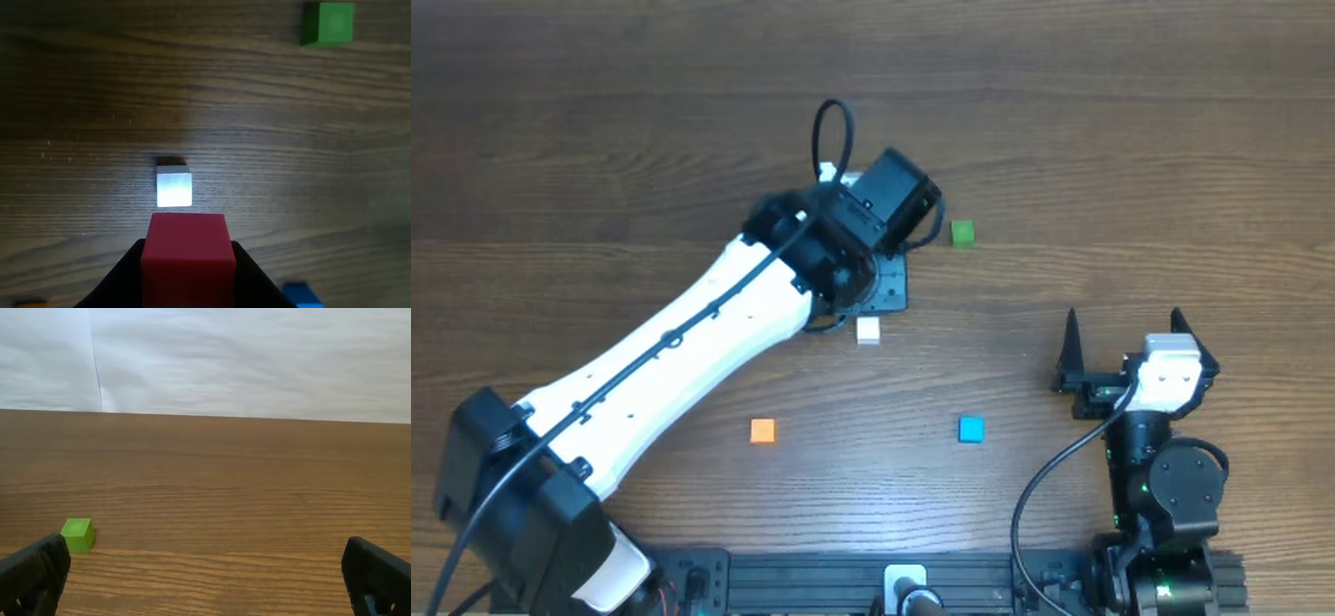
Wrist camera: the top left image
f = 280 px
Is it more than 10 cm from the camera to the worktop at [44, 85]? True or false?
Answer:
true
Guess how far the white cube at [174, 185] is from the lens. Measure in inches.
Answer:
~8 in
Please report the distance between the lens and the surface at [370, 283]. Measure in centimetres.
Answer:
~29 cm
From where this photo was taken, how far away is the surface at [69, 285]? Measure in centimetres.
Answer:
~23 cm
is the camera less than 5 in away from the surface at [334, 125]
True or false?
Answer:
false
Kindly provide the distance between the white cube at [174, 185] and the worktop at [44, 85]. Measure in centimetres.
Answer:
~12 cm
